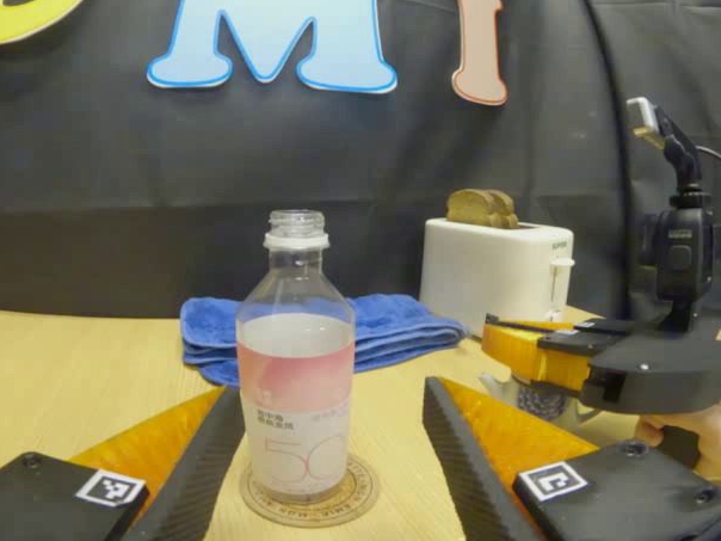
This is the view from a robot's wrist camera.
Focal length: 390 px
Input: Could you estimate how far the round coaster at (308, 499) is from the camera in cm? Roughly is fine. Reply in plain English.
Output: The camera is 21 cm from the round coaster at (308, 499).
Input: depth check: point (156, 401) vs the patterned teapot at (541, 401), which is farther
Reply in plain English.
Output: The farther one is point (156, 401).
Input: How far from the camera would you say point (552, 115) is in cm? Roughly is fine. Reply in plain English.
Output: Looks like 66 cm.
Input: Which is the far one, point (460, 333) or point (599, 24)? Reply in plain English.
Output: Point (599, 24) is further.
Input: need distance the round coaster at (308, 499) to the patterned teapot at (541, 401)
Report lengths in cm. Roughly is fine. Reply in plain English.
Output: Around 18 cm.
Input: How far is it from point (61, 195) over to point (191, 332) in cm? Roughly is fine. Reply in plain English.
Output: roughly 30 cm
